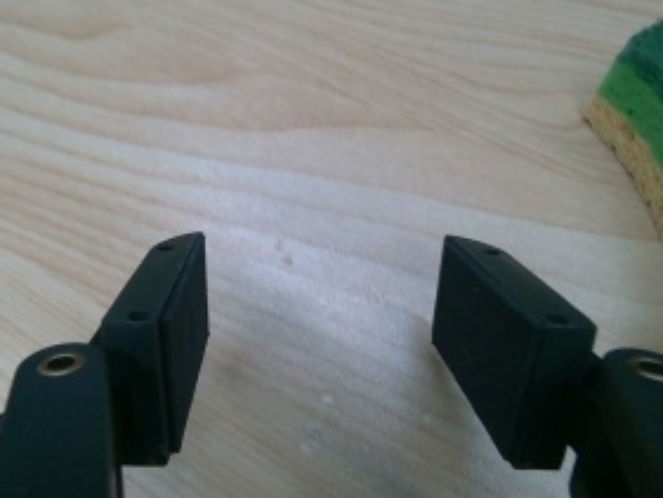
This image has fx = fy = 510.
<question>Compute the norm of the vector from the spot at [539, 27] to the spot at [501, 29]. I need it in mm.</question>
<answer>11mm</answer>
<question>How much distance separates the camera from the spot at [24, 100]? I need it in mm.</question>
<answer>152mm</answer>
<question>For this image, determine the depth of the spot at [501, 29]. I need it in mm.</question>
<answer>164mm</answer>
<question>how far past the spot at [657, 291] is the spot at [296, 121], depth-wise
I need it in mm.</question>
<answer>26mm</answer>
